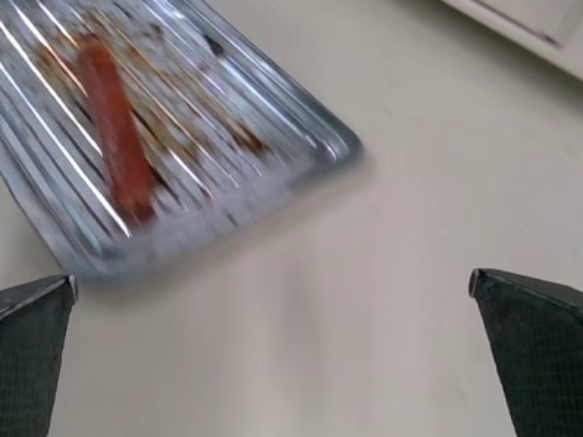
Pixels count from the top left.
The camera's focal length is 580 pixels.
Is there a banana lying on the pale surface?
No, there is no banana in view.

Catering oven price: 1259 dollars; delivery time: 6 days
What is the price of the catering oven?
1259 dollars

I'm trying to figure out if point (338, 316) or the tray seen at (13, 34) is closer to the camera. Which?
Point (338, 316)

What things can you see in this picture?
Ridged metal tray, reddish sausage-like item, pale surface, two dark gripper jaws, white object in the corner

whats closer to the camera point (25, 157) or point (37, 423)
Point (37, 423)

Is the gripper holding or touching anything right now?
No, the gripper's jaws are open with nothing between them.

